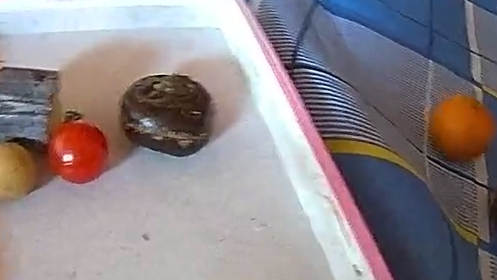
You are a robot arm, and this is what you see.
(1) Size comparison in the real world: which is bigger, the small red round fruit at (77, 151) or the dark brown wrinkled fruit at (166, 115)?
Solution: the dark brown wrinkled fruit
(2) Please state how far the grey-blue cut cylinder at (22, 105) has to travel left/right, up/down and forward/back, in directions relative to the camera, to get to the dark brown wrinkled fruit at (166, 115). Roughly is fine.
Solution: right by 54 millimeters, down by 1 millimeter, forward by 31 millimeters
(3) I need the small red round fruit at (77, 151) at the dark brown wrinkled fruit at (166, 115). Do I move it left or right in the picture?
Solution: right
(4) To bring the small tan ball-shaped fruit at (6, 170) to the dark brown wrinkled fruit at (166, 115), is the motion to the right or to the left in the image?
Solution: right
